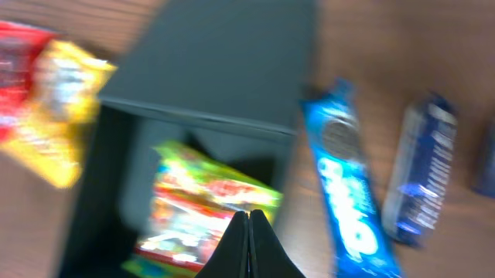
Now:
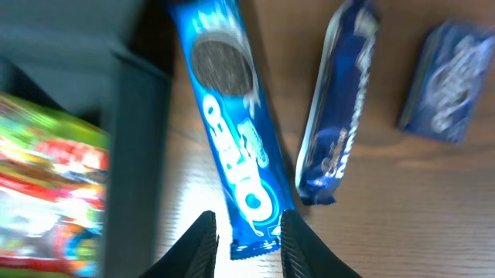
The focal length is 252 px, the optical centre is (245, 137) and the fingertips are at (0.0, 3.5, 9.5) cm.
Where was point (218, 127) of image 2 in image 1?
[329, 178]
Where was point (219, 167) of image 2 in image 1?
[327, 206]
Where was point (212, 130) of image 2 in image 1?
[323, 181]
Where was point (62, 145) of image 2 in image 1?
[221, 183]
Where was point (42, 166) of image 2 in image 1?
[207, 196]
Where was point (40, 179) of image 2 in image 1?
[205, 205]
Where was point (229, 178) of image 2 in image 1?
[334, 215]
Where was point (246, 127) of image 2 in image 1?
[349, 180]
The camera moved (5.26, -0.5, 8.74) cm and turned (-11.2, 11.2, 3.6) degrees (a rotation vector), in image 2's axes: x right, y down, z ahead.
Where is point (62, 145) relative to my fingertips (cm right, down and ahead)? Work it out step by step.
Match in image 1: (221, 183)
Lens distortion: small
Corrected for the turn = (221, 183) rotated by (11.2, -11.2, -3.6) degrees = (172, 137)
Shift in x = 172 − 62 = 110 px
Pixels from centre = 172 − 245 = -73 px
Depth = (focal length × move right − pixels from centre × move ahead) / shift = (252 × 5.26 − (-73) × 8.74) / 110 = (1325.52 − (-638.02)) / 110 = 1963.54 / 110 = 17.9 cm
Right of the camera ≈ -13.2 cm
Down from the camera ≈ 0.6 cm
From the fingertips = (right, down, depth) − fingertips = (-13.2, 0.6, 17.9) − (0.0, 3.5, 9.5) = (-13.2, -2.9, 8.4) cm
Between the fingers? no
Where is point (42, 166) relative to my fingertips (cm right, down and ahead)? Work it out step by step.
Match in image 1: (207, 196)
Lens distortion: small
Corrected for the turn = (207, 196) rotated by (11.2, -11.2, -3.6) degrees = (159, 151)
Shift in x = 159 − 42 = 117 px
Pixels from centre = 159 − 245 = -86 px
Depth = (focal length × move right − pixels from centre × move ahead) / shift = (252 × 5.26 − (-86) × 8.74) / 117 = (1325.52 − (-751.64)) / 117 = 2077.16 / 117 = 17.8 cm
Right of the camera ≈ -14.5 cm
Down from the camera ≈ 2.0 cm
From the fingertips = (right, down, depth) − fingertips = (-14.5, 2.0, 17.8) − (0.0, 3.5, 9.5) = (-14.5, -1.5, 8.3) cm
Between the fingers? no
